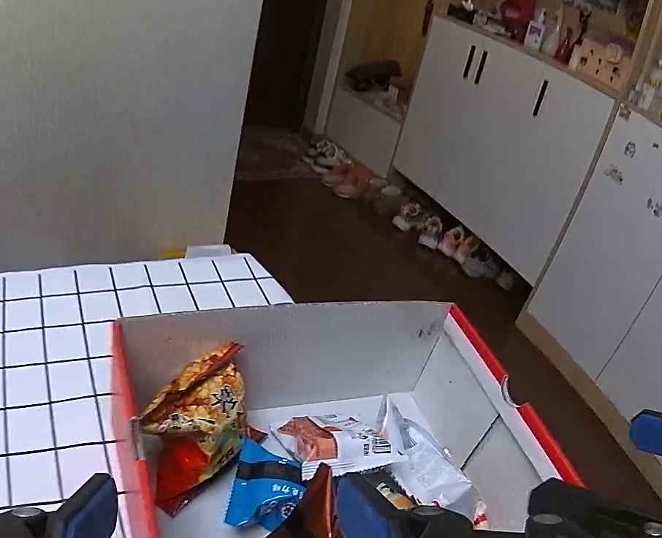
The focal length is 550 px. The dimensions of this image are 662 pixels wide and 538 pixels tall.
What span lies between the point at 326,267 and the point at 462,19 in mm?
1184

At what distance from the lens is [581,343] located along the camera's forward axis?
1667 millimetres

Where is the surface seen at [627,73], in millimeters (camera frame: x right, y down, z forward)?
(954, -640, 1471)

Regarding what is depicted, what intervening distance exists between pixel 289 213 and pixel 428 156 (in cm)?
62.9

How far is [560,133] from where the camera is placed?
1.68 m

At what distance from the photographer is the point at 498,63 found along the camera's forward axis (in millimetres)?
1851

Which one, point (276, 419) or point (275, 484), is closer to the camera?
point (275, 484)

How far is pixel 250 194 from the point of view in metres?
2.27

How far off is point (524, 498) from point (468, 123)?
1876mm

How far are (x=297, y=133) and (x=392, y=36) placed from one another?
743 millimetres

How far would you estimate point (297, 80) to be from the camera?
277.9cm

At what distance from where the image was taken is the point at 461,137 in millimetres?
2058

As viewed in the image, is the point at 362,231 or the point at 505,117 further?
the point at 362,231

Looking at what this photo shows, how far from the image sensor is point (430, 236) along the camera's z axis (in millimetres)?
2209

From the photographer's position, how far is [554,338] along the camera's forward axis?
1762mm

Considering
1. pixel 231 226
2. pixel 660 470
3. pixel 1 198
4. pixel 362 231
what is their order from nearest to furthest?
1. pixel 1 198
2. pixel 660 470
3. pixel 231 226
4. pixel 362 231

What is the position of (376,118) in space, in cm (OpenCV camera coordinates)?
(22.9, -70.6, 249.8)

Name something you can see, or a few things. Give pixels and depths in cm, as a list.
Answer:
- yellow-orange bag (198, 403): 30.6 cm
- blue packet (264, 492): 30.4 cm
